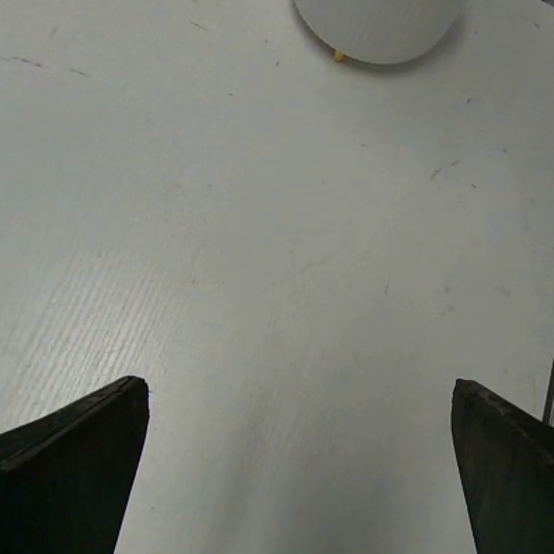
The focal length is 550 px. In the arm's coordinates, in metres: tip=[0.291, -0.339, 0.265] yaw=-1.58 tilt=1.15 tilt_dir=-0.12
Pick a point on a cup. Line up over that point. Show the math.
Cup: at (382, 18)
Where the gripper would land: (224, 440)
Offset right in the image ≈ 0.096 m
Offset up in the image ≈ 0.304 m
Image right, in the arm's axes = (cos(yaw), sin(yaw)) = (cos(-1.58), sin(-1.58)) = (-0.009, -1.000)
Image up, in the arm's axes = (-sin(yaw), cos(yaw)) = (1.000, -0.009)
Move = offset right · image right + offset up · image up = 0.096 · (-0.009, -1.000) + 0.304 · (1.000, -0.009) = (0.303, -0.099) m
New position = tip + move = (0.291, -0.339) + (0.303, -0.099) = (0.594, -0.438) m
Length of the move = √(0.303² + (-0.099)²) = 0.319 m
Lined up to begin with (within 0.02 m)? 0.319 ≥ 0.02, so no
